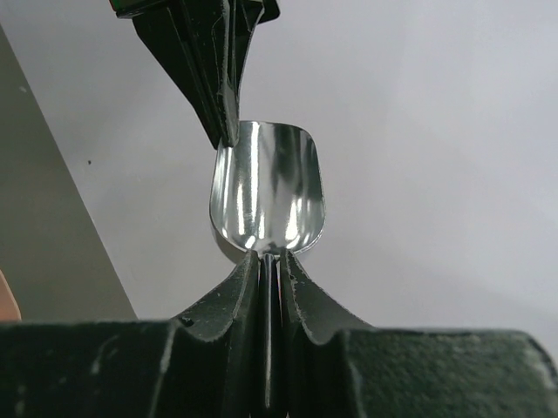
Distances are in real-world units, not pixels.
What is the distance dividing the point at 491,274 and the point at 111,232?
0.62m

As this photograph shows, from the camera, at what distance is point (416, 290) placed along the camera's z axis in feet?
1.79

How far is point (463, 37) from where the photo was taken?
0.55 meters

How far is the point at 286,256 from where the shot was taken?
0.14 meters

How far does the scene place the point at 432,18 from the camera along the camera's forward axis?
54.9 cm

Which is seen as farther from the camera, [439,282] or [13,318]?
[439,282]

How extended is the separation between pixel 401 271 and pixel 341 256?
0.326 feet

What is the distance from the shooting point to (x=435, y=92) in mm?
548

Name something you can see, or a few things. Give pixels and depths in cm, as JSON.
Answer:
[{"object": "shiny metal scoop", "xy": [268, 187], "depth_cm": 17.9}]

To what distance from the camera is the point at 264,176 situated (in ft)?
0.60

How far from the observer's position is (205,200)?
563mm

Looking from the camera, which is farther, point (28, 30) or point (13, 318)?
point (28, 30)

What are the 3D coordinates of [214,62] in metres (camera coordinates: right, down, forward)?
(-0.035, -0.080, 0.182)

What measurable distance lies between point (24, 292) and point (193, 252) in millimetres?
240

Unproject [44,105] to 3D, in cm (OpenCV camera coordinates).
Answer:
(-39.6, -17.9, 56.9)

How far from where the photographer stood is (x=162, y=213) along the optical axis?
56.4 cm

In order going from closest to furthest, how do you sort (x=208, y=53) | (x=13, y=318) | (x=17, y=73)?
(x=208, y=53) < (x=13, y=318) < (x=17, y=73)

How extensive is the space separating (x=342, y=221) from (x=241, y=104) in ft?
0.83
